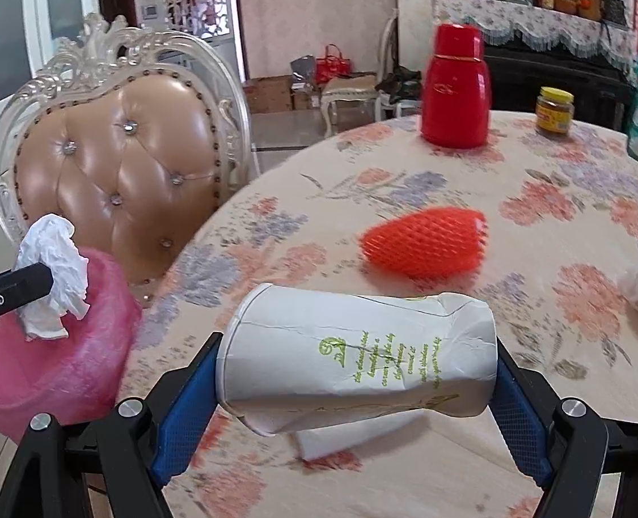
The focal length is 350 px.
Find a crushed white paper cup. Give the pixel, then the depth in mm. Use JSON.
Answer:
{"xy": [358, 352], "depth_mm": 100}

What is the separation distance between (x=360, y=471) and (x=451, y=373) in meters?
0.148

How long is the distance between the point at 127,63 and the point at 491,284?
0.674 metres

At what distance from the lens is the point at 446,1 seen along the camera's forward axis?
1.692 metres

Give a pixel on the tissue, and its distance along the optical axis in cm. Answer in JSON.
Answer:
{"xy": [67, 274], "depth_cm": 16.6}

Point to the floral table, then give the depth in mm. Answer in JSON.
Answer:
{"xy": [465, 495], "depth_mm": 170}

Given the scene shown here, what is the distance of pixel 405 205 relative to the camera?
0.445 meters

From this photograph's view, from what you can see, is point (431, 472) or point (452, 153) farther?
point (452, 153)

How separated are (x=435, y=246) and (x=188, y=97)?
1.614ft

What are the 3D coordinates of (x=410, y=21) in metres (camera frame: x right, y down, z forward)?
(0.642, -1.763, 2.095)

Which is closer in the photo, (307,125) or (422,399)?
(422,399)

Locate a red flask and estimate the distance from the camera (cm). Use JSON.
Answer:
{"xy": [455, 88], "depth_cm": 52.9}

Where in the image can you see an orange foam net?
(425, 240)

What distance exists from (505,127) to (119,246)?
0.849m

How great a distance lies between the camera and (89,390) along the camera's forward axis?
0.244m

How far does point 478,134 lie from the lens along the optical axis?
57.0 cm

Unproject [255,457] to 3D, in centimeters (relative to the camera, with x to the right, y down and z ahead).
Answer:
(-4.7, 13.7, 21.2)

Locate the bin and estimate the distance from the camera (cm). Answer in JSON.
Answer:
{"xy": [67, 360], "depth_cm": 23.3}

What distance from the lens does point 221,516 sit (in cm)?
17.7

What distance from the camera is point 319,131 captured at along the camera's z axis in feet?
10.236

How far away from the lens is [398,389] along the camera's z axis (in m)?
0.093

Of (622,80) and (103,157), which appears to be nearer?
(103,157)

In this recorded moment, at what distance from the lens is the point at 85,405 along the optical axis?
24.3 centimetres
